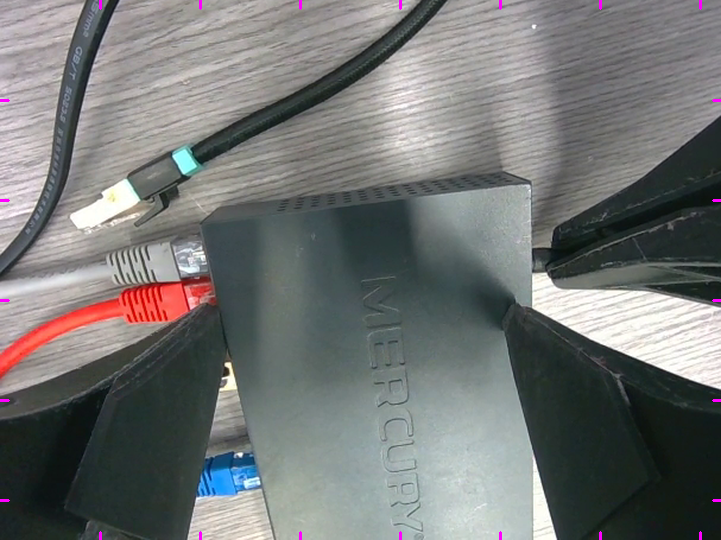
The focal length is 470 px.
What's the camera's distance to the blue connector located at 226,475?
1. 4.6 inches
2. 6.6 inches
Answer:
2. 6.6 inches
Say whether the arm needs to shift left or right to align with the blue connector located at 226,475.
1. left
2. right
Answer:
1. left
